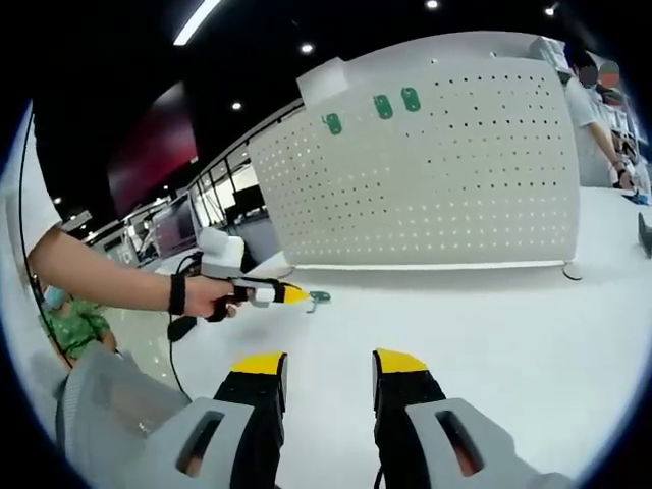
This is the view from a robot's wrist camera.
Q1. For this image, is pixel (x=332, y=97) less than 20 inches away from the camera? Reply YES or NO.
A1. YES

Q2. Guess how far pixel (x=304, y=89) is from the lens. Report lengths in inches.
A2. 91.6 inches

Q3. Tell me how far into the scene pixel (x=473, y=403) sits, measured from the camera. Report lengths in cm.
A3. 13.4 centimeters

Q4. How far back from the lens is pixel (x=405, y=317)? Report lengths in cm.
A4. 29.5 centimeters

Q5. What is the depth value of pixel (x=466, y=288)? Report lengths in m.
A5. 0.300 meters

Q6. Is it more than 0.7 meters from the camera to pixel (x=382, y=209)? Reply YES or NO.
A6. NO

